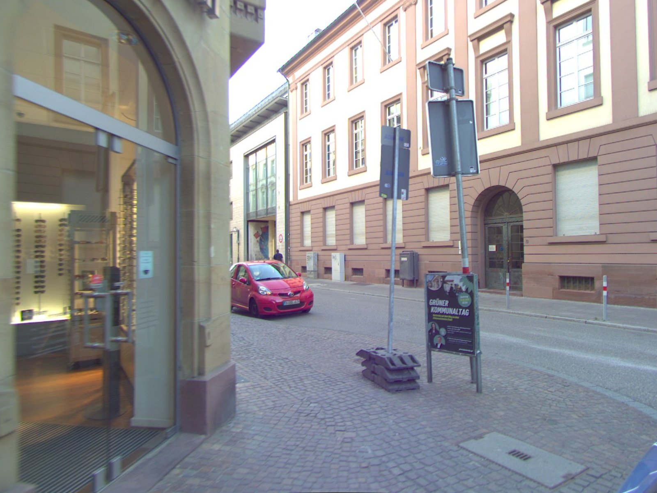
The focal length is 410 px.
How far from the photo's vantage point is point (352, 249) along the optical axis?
21.4 m

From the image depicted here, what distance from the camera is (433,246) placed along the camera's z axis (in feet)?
54.6

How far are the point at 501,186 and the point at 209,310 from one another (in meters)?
10.6

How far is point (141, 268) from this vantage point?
117 inches

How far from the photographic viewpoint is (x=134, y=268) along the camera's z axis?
310 cm

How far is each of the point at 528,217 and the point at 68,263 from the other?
12.5 meters

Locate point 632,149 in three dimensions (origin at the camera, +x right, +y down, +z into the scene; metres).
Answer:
(8.16, -2.49, 10.68)

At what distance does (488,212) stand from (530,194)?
109 inches

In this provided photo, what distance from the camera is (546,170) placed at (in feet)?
41.4

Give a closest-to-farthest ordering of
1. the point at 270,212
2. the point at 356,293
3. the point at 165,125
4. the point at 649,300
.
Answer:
the point at 165,125 → the point at 649,300 → the point at 356,293 → the point at 270,212

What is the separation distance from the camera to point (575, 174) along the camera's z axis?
475 inches

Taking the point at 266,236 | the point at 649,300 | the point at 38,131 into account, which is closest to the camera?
the point at 38,131

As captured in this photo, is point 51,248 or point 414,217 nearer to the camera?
point 51,248

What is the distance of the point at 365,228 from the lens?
68.2 ft

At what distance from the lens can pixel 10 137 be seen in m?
1.84

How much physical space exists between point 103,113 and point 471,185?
14.2m

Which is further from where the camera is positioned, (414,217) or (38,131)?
(414,217)

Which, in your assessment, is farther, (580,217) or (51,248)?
(580,217)

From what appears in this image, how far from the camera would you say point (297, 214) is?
26316 millimetres

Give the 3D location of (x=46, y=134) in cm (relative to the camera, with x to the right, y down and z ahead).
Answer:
(-438, -168, 645)

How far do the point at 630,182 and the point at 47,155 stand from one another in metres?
13.2

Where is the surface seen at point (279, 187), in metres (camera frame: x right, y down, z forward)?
(-3.42, -3.98, 28.64)

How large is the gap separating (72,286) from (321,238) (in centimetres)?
1886
